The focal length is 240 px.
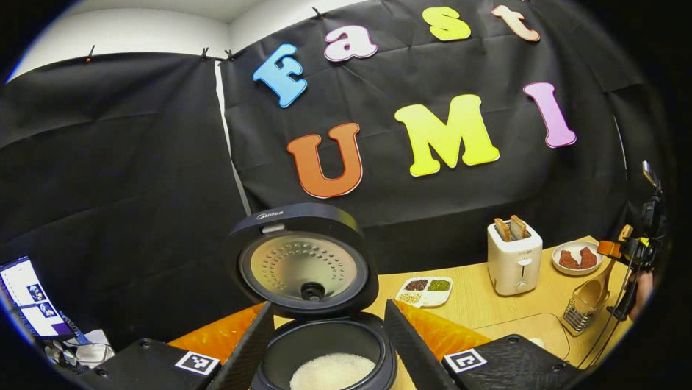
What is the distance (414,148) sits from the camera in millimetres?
768

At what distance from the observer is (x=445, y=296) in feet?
1.623

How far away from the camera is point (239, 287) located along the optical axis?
0.306m

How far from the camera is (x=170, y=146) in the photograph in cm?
72.5

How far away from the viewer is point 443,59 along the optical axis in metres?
0.675

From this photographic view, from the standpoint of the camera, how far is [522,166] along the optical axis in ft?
2.060

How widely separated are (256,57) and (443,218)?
3.842ft

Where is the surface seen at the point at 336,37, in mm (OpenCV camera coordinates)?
(-31, -780, 806)

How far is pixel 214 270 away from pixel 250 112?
81.4 centimetres

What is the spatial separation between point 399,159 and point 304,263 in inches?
23.35

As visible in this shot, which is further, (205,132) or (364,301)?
(205,132)

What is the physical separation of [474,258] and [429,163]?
41.5 cm

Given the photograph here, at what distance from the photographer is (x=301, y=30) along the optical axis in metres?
0.847

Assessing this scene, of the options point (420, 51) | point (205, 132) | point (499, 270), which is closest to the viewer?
point (499, 270)

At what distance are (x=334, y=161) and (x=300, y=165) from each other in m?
0.144

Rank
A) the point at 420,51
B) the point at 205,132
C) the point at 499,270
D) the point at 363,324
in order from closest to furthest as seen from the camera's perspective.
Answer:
the point at 363,324
the point at 499,270
the point at 420,51
the point at 205,132

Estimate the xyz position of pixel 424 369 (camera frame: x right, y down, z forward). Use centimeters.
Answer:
(3.5, 8.3, 6.8)

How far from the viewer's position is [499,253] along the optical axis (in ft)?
1.359

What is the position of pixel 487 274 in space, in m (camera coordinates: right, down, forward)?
(0.399, 0.244, 0.534)

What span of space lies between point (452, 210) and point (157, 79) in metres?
1.325

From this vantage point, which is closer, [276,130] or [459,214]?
[459,214]

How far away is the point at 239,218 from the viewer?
38.86 inches

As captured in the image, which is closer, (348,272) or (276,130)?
(348,272)
